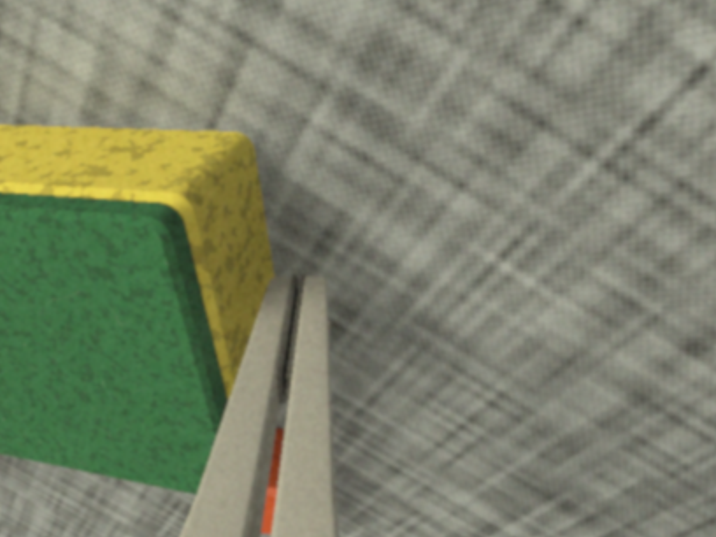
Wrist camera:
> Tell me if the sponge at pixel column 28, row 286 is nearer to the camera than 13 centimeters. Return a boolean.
True
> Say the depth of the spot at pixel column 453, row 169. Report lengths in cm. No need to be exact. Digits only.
10
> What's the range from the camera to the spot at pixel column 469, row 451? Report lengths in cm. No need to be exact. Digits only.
14
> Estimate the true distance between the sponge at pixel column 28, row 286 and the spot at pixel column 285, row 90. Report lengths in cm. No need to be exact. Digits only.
5
